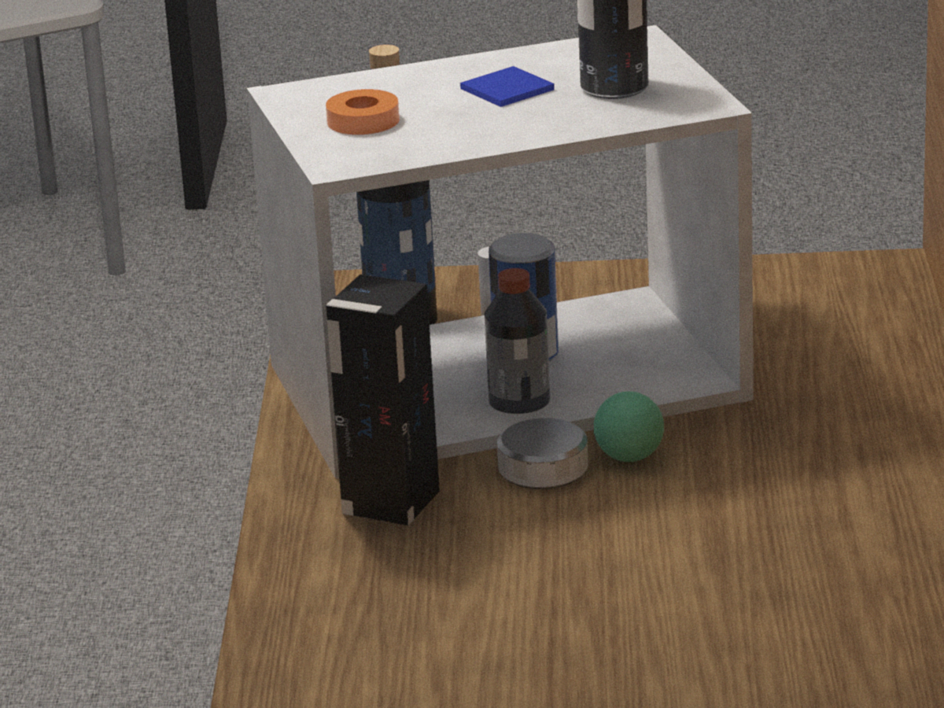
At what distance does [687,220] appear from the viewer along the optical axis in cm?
295.7

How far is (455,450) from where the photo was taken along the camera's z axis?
2824mm

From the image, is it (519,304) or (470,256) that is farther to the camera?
(470,256)

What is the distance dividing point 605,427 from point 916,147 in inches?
97.78

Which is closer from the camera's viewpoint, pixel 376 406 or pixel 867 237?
pixel 376 406

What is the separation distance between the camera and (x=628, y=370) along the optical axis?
294.1cm

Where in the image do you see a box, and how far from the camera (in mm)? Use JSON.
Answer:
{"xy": [383, 398], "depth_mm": 2658}

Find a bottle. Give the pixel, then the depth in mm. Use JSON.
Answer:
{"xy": [517, 347], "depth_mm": 2836}

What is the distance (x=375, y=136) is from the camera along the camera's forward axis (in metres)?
2.76

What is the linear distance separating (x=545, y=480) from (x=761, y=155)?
246.2 centimetres

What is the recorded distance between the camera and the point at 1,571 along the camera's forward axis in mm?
3969

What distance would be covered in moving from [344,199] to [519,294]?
2.24 metres

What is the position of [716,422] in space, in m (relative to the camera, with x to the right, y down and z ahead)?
(0.237, 0.066, 2.863)

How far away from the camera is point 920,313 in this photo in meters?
3.06

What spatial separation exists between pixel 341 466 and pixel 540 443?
0.634 ft

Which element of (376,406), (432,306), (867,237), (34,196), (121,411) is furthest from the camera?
(34,196)

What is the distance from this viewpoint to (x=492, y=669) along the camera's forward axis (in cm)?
248.6

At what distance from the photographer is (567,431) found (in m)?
2.79

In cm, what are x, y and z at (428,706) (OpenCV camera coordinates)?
(-3.6, 29.1, 244.0)
